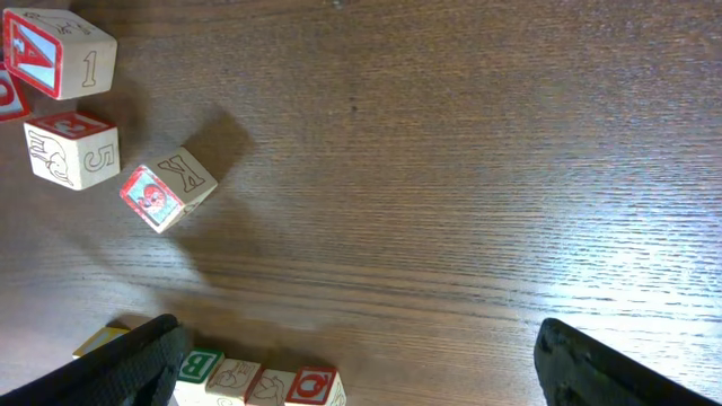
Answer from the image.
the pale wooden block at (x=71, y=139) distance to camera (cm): 18.5
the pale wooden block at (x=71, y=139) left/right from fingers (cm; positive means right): -14.7
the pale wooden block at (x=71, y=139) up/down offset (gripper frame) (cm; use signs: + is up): +2.4
